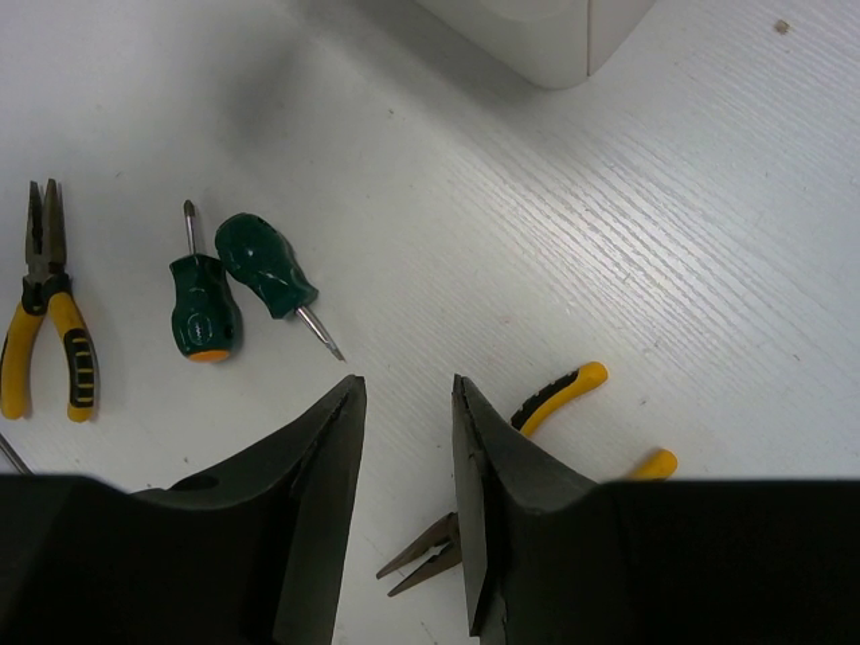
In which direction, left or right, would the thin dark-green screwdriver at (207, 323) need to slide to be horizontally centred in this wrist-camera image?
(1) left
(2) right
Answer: 2
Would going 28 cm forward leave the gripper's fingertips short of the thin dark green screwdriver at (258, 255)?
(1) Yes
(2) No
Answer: 2
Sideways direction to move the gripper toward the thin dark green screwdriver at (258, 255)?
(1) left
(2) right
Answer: 1
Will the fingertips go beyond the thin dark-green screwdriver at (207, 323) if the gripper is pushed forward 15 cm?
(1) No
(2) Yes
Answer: 2
